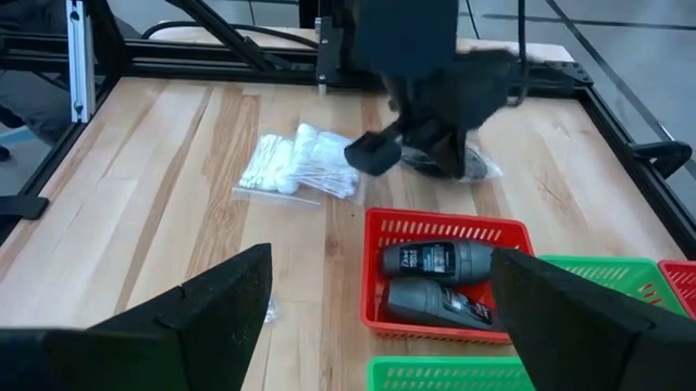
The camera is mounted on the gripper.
The green basket located at (455, 374) left of the gripper? (Y/N)
N.
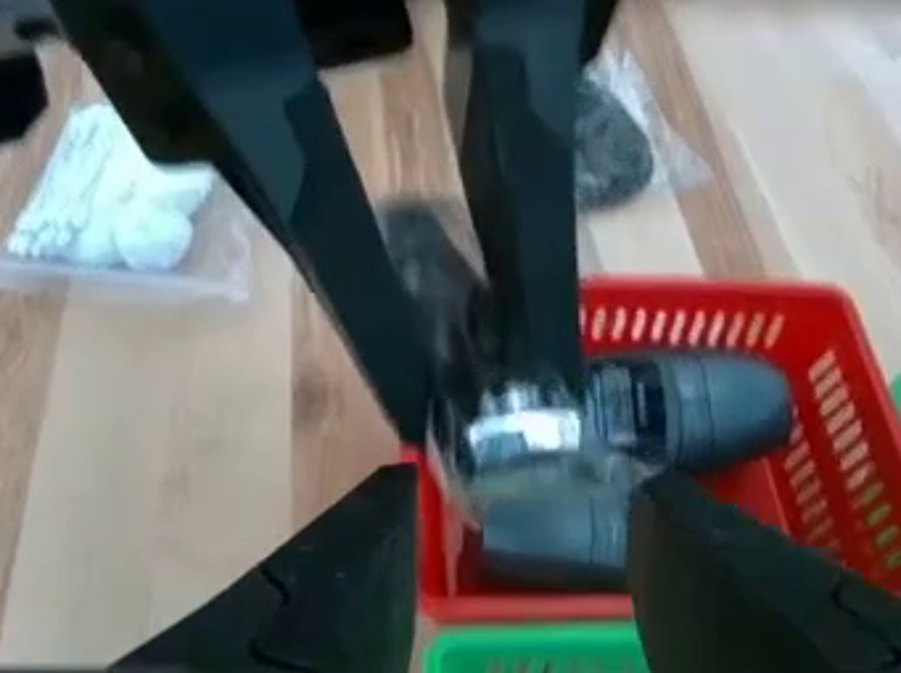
The red basket located at (838, 489) left of the gripper? (Y/N)
N.
